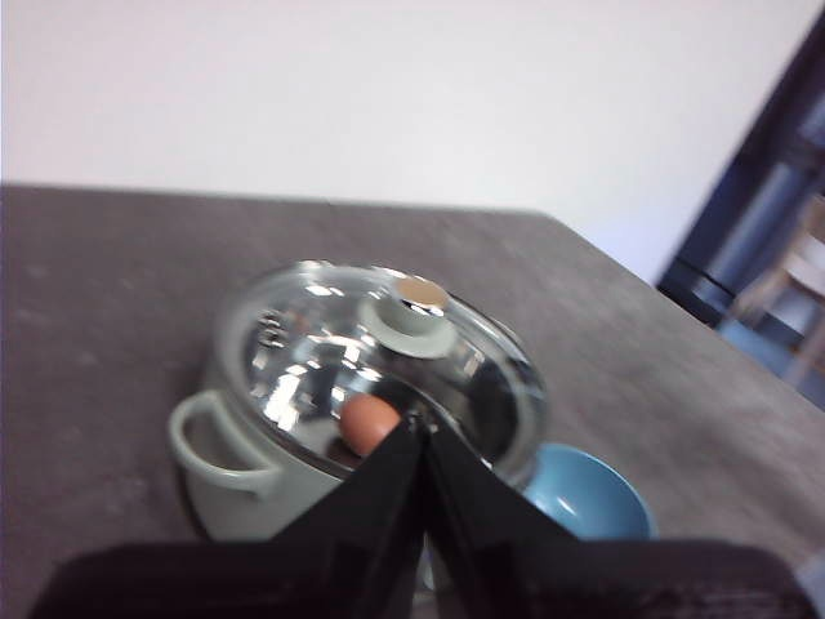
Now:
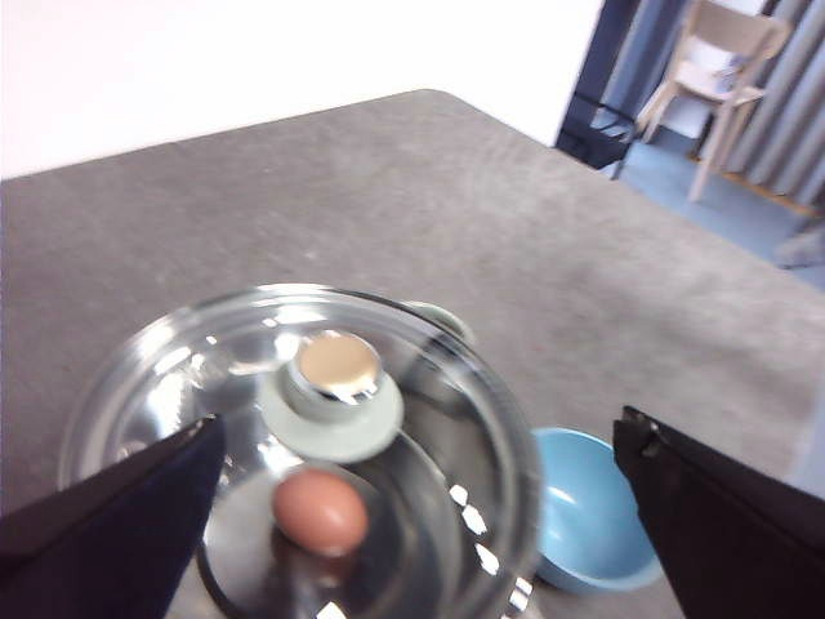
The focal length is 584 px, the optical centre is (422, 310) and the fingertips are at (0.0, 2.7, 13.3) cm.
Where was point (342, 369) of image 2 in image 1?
[421, 297]
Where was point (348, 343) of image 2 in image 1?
[430, 287]
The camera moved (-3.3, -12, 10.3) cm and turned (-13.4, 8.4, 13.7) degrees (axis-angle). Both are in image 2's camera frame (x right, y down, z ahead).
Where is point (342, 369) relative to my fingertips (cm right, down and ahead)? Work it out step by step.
Same point in image 1: (421, 297)
Lens distortion: small
With the camera's turn undone = (421, 297) rotated by (13.4, -8.4, -13.7) degrees = (314, 168)
Shift in y = 168 − 369 = -201 px
Pixels from centre = 168 − 310 = -142 px
Depth = (focal length × move down − pixels from centre × move ahead) ÷ shift = (584 × (-12) − (-142) × 10.3) ÷ (-201) = (-7008 − (-1462.6)) ÷ (-201) = -5545.4 ÷ (-201) = 27.6 cm
Right of the camera = (x − centre x) × depth ÷ focal length = (342 − 422) × 27.6 ÷ 584 = -3.8 cm
Down from the camera = (y − centre y) × depth ÷ focal length = (369 − 310) × 27.6 ÷ 584 = 2.8 cm
From the fingertips = (right, down, depth) − fingertips = (-3.8, 2.8, 27.6) − (0.0, 2.7, 13.3) = (-3.8, 0.1, 14.3) cm
Is that point where the fingertips would close? no
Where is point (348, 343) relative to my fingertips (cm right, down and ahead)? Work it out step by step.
Same point in image 1: (430, 287)
Lens distortion: small
With the camera's turn undone = (430, 287) rotated by (13.4, -8.4, -13.7) degrees = (320, 156)
Shift in y = 156 − 343 = -187 px
Pixels from centre = 156 − 310 = -154 px
Depth = (focal length × move down − pixels from centre × move ahead) ÷ shift = (584 × (-12) − (-154) × 10.3) ÷ (-187) = (-7008 − (-1586.2)) ÷ (-187) = -5421.8 ÷ (-187) = 29.0 cm
Right of the camera = (x − centre x) × depth ÷ focal length = (348 − 422) × 29.0 ÷ 584 = -3.7 cm
Down from the camera = (y − centre y) × depth ÷ focal length = (343 − 310) × 29.0 ÷ 584 = 1.6 cm
From the fingertips = (right, down, depth) − fingertips = (-3.7, 1.6, 29.0) − (0.0, 2.7, 13.3) = (-3.7, -1.1, 15.7) cm
Is that point where the fingertips would close? no
